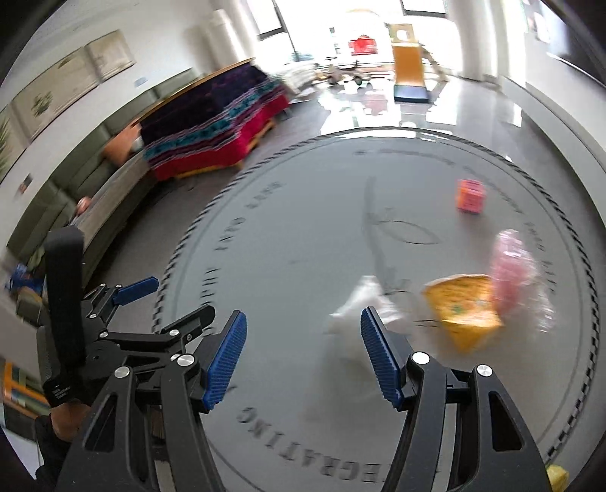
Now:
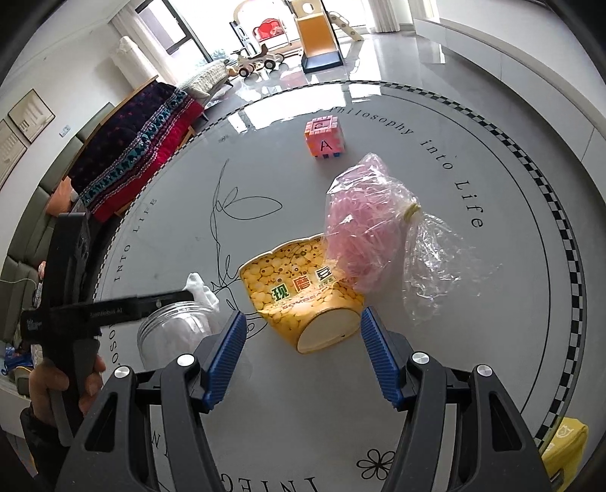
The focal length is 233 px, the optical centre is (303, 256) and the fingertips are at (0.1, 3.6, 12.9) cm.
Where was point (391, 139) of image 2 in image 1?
[508, 213]
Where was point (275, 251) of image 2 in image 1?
[452, 279]
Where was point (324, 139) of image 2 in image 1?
[472, 199]
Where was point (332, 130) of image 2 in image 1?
[482, 196]
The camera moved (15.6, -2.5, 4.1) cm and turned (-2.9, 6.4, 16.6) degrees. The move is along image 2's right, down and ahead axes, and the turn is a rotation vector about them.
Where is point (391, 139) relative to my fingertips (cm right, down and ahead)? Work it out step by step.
In image 1: (508, 213)
Lens distortion: too large to triangulate
Estimated depth: about 24.7 cm
Right of the camera: about 10.9 cm
Down from the camera: about -14.5 cm
From the fingertips = (right, down, depth) - fingertips = (10.9, -14.5, 24.7) - (0.1, 3.6, 12.9) = (10.8, -18.1, 11.8) cm
If I closed now, would that point be between the fingertips? no
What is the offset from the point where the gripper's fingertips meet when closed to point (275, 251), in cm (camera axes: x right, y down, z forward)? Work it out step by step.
In image 1: (452, 279)
Lens distortion: too large to triangulate
Estimated depth: about 18.8 cm
Right of the camera = (x - centre x) * depth / focal length = (275 - 303) * 18.8 / 233 = -2.3 cm
Down from the camera = (y - centre y) * depth / focal length = (251 - 256) * 18.8 / 233 = -0.4 cm
From the fingertips = (right, down, depth) - fingertips = (-2.3, -0.4, 18.8) - (0.1, 3.6, 12.9) = (-2.4, -4.0, 5.9) cm
If I closed now, would that point be between the fingertips? no
